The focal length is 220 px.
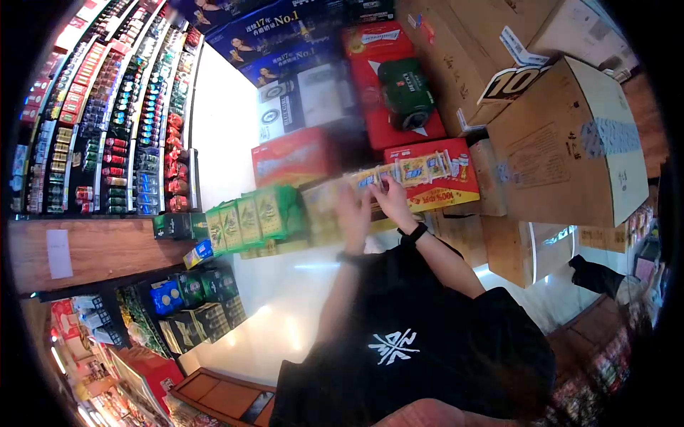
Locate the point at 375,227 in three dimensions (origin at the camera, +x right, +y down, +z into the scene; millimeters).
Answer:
(204, 87, 1345)

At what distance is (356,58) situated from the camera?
2.572 feet

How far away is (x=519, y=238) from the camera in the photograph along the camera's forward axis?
54.8cm

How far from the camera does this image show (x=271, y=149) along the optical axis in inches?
29.19

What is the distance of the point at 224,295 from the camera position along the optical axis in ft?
4.758

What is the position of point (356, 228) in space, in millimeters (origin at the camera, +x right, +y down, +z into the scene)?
(32, 32, 491)

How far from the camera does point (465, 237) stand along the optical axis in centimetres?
88.3

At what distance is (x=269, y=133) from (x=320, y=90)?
0.248 metres

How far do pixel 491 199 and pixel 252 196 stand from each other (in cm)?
69.0

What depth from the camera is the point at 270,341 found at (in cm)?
193.7

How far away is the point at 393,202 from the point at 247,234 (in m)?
0.378

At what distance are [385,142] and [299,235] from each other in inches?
17.29

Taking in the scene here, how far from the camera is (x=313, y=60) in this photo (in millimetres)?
695

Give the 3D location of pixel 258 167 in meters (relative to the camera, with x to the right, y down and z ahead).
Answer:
(-0.305, -0.169, 0.742)

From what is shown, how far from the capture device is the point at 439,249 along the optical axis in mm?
435

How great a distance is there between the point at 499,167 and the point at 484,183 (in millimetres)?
82

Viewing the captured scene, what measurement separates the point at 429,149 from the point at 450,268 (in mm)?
379

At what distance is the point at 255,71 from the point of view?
2.205 feet
